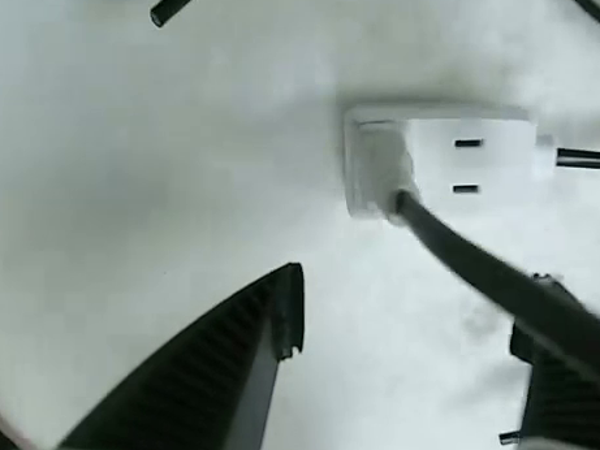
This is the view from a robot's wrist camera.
Pixel column 244, row 368 and pixel column 599, row 18: which is further from the camera?
Farther: pixel column 599, row 18
distance camera pixel column 470, row 3
No need to be exact.
Pixel column 470, row 3 sits about 15 cm away.
Find the depth of pixel column 3, row 180. No need to be exact.
Pixel column 3, row 180 sits about 17 cm away.
How far off is pixel column 427, row 31 from whoever took this picture? No need to be exact.
About 15 cm.
From where this photo was taken, how far away is pixel column 310, row 121? No need to be exact.
The camera is 16 cm from pixel column 310, row 121.
depth of pixel column 575, row 107
No need to be exact.
Its depth is about 16 cm.
How much is the distance from pixel column 244, row 368 to pixel column 427, row 31? No need to be exact.
10 cm
